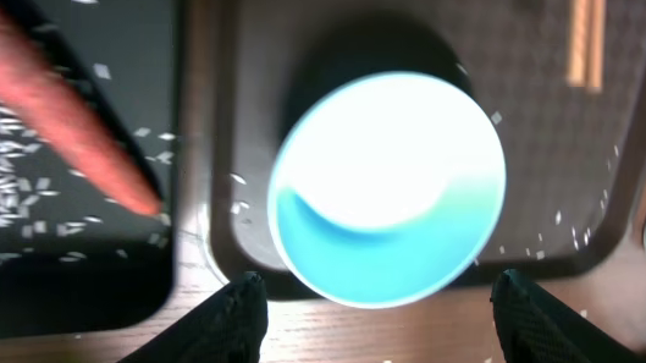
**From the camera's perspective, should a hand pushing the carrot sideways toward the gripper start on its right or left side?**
Left.

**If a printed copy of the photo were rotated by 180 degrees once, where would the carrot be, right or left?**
Right.

